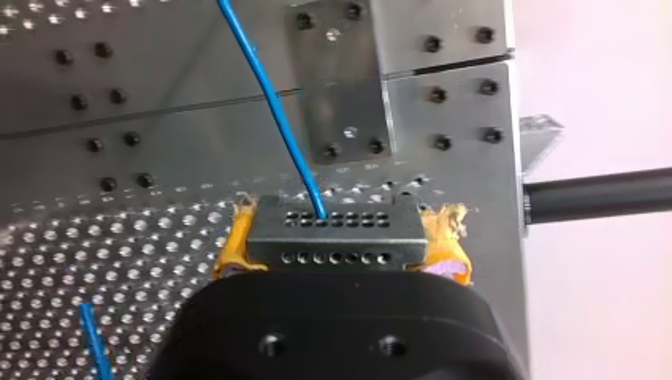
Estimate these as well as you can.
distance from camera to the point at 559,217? Approx. 14 inches
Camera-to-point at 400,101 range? Approx. 13 inches
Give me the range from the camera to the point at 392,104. Approx. 13 inches
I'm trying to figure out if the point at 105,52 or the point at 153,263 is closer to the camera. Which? The point at 105,52
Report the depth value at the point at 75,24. Approx. 13 inches
